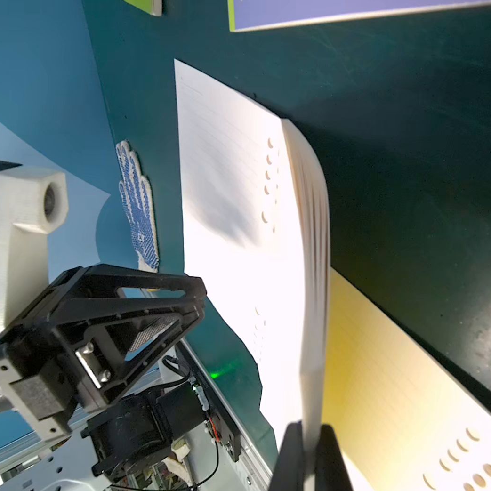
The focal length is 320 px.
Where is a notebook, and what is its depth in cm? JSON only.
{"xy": [256, 224], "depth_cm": 22.4}
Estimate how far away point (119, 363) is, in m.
0.189
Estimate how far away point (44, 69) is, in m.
0.445
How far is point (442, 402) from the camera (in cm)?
14.6
